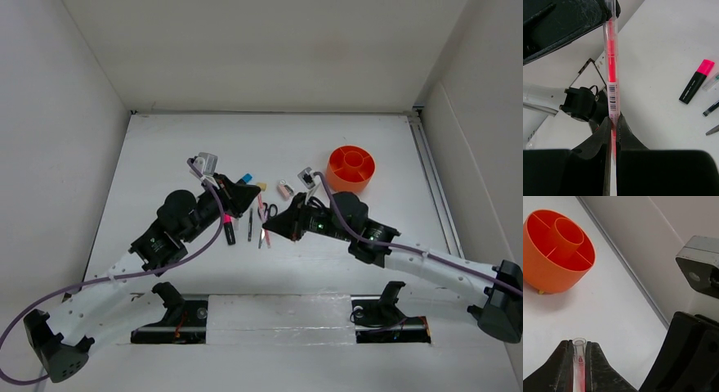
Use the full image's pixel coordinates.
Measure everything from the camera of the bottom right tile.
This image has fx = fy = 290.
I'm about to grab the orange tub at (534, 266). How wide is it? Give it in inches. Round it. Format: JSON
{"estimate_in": 5}

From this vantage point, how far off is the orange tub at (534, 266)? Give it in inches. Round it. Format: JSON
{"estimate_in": 20}

